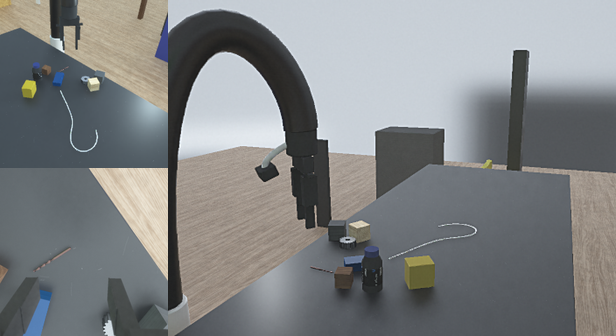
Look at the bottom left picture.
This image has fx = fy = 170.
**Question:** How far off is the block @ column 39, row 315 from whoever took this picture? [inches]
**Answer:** Around 9.8 inches.

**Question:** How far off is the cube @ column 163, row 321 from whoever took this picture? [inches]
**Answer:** Around 9.4 inches.

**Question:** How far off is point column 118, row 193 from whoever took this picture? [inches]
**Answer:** Around 35.2 inches.

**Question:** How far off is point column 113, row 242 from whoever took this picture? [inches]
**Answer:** Around 9.3 inches.

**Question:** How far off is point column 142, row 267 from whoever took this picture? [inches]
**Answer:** Around 9.8 inches.

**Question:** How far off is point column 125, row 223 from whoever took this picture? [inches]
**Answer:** Around 9.0 inches.

